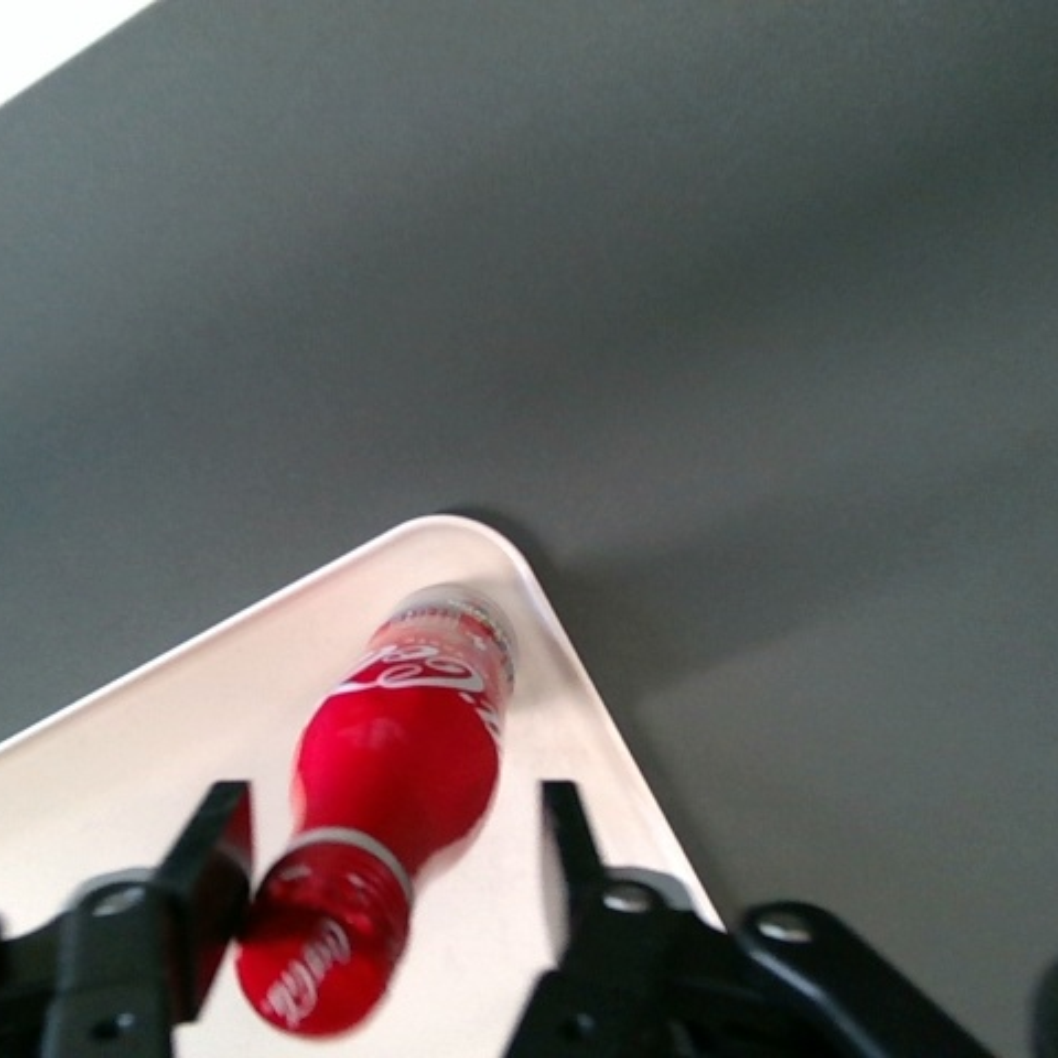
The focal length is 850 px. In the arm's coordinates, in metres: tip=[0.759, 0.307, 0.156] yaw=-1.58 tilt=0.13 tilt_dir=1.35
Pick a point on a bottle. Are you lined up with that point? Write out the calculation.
Bottle: pixel (395, 768)
Going straight down, the gripper lands at: (384, 822)
Gap right in the picture ≈ 0.000 m
Gap up in the picture ≈ 0.005 m
Picture right, in the arm's axes = (cos(yaw), sin(yaw)) = (cos(-1.58), sin(-1.58)) = (-0.009, -1.000)
Picture up, in the arm's axes = (-sin(yaw), cos(yaw)) = (1.000, -0.009)
Move = gap right × picture right + gap up × picture up = 0.000 × (-0.009, -1.000) + 0.005 × (1.000, -0.009) = (0.005, 0.000) m
Target = tip + move = (0.759, 0.307) + (0.005, 0.000) = (0.764, 0.307) m
Length of the move = √(0.005² + 0.000²) = 0.005 m
Lined up (within 0.02 m)? 0.005 < 0.02, so yes
